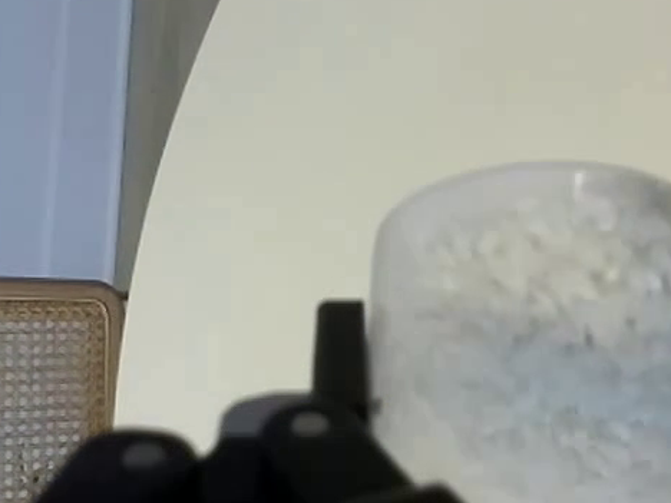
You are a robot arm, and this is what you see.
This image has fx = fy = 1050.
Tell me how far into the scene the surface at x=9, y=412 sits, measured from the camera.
I'd estimate 112.6 cm.
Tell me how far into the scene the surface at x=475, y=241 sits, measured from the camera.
I'd estimate 16.4 cm.
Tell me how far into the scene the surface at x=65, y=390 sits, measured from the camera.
I'd estimate 116.1 cm.
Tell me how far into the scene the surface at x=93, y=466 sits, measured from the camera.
I'd estimate 11.3 cm.
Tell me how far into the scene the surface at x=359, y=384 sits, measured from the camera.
I'd estimate 13.6 cm.
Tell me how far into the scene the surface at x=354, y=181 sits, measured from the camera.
I'd estimate 69.9 cm.
